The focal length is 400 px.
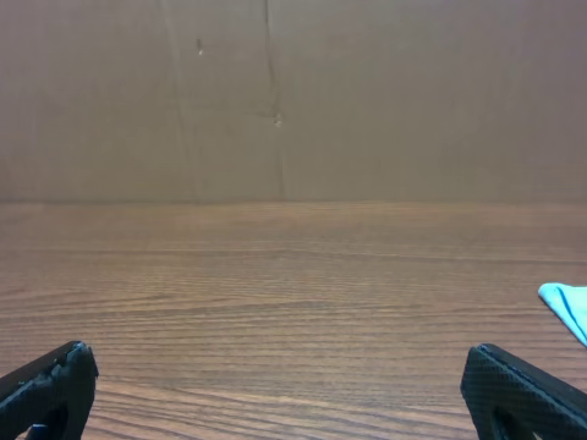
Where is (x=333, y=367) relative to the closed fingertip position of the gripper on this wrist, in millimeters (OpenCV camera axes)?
(37, 88, 237)

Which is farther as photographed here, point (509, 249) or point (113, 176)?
point (113, 176)

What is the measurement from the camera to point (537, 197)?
1.973 feet

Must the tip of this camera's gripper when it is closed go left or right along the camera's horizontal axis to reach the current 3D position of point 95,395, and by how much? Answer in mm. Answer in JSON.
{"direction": "left", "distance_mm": 158}

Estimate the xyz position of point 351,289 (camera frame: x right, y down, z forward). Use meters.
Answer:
(0.062, 0.074, 0.429)

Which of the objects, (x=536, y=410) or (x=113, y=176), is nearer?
(x=536, y=410)

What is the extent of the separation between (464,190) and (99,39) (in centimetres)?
58.6

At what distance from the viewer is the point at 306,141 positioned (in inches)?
23.72

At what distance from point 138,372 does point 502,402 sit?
32.5cm

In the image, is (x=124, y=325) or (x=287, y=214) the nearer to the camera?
(x=124, y=325)

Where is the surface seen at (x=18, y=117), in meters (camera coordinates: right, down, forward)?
(-0.459, -0.171, 0.640)

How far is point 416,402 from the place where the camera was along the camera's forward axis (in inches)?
11.72

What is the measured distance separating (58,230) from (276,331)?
430 millimetres

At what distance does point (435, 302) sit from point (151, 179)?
0.490m

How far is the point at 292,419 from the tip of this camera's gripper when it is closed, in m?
0.224

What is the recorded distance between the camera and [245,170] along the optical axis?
2.090 feet

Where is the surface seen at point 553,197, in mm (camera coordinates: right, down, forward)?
(385, -34, 598)

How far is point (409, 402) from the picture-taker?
298 mm

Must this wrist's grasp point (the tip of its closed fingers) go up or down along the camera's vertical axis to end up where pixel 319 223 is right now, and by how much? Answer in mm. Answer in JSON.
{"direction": "up", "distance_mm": 30}

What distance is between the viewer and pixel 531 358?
0.330m

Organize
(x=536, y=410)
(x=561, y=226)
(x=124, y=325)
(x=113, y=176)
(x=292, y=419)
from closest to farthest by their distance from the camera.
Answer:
(x=536, y=410) < (x=292, y=419) < (x=124, y=325) < (x=561, y=226) < (x=113, y=176)

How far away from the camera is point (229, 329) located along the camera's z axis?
0.381 meters

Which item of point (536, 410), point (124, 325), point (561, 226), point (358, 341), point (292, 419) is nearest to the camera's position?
point (536, 410)

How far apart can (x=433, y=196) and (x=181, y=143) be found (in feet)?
1.325

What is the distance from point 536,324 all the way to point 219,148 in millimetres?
473

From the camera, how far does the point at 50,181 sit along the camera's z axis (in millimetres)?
691

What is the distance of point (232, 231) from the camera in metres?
0.566
